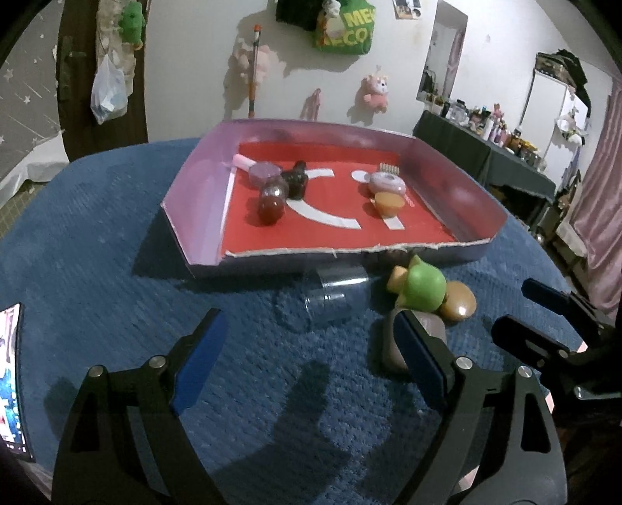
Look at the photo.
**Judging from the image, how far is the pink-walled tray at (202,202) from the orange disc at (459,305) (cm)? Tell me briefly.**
My estimate is 24.7 centimetres.

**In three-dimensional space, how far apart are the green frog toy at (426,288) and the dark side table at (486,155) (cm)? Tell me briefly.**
That's roughly 124.7 centimetres.

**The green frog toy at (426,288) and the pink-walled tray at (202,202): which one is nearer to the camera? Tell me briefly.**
Pretty sure it's the green frog toy.

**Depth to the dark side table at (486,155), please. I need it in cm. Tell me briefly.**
That's 92.5 centimetres.

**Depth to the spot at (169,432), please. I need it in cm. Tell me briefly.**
Roughly 3.9 centimetres from the viewpoint.

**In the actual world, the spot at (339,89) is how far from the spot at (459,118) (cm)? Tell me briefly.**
roughly 83.1 centimetres

